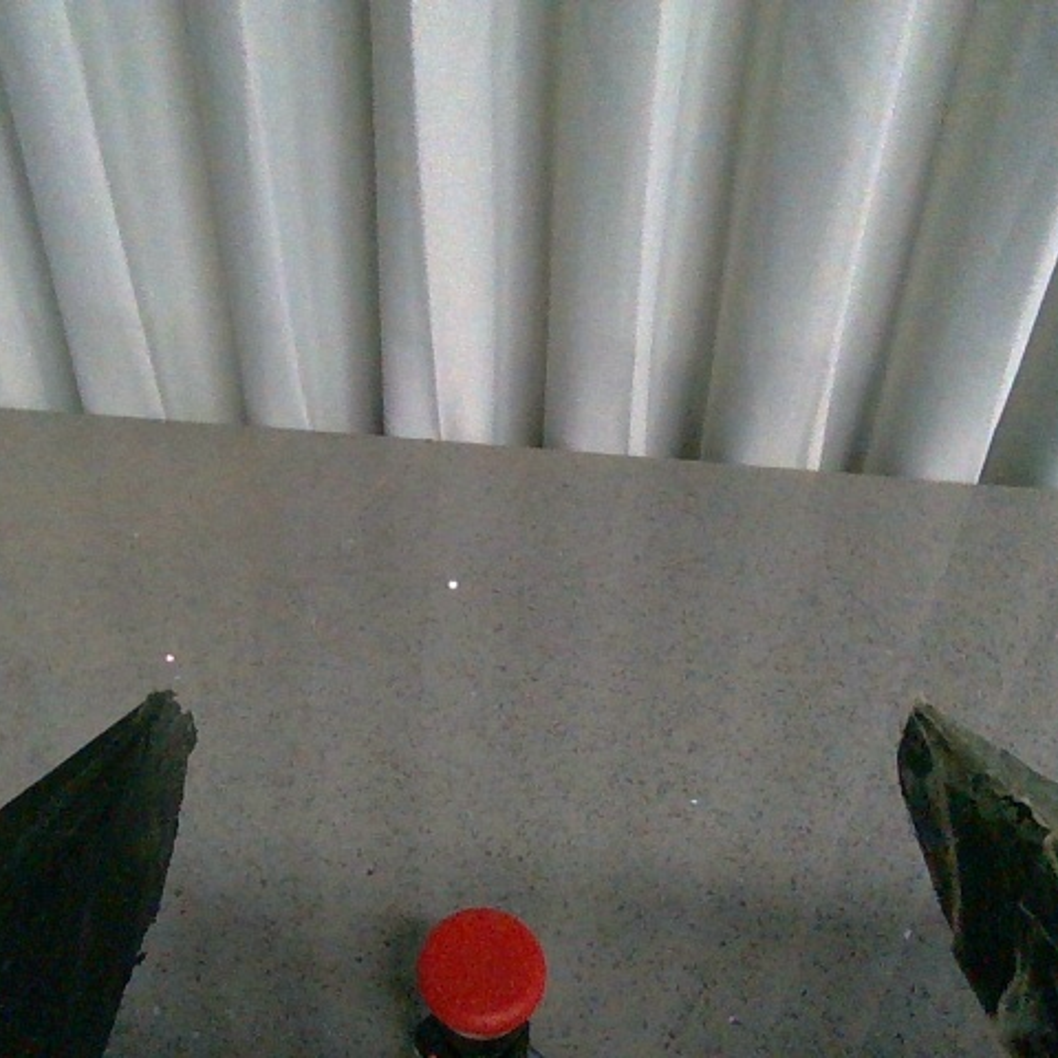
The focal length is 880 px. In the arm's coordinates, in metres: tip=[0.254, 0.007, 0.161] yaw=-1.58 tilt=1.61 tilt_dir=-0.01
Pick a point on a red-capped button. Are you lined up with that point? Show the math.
Red-capped button: at (483, 970)
Going straight down, the gripper lands: below the picture
Gap right in the picture ≈ 0.003 m
Gap up in the picture ≈ 0.087 m
Picture right, in the arm's axes = (cos(yaw), sin(yaw)) = (cos(-1.58), sin(-1.58)) = (-0.009, -1.000)
Picture up, in the arm's axes = (-sin(yaw), cos(yaw)) = (1.000, -0.009)
Move = gap right · picture right + gap up · picture up = 0.003 · (-0.009, -1.000) + 0.087 · (1.000, -0.009) = (0.087, -0.004) m
Goal = tip + move = (0.254, 0.007) + (0.087, -0.004) = (0.341, 0.003) m
Distance to move = √(0.087² + (-0.004)²) = 0.087 m
Lined up (within 0.02 m)? 0.087 ≥ 0.02, so no
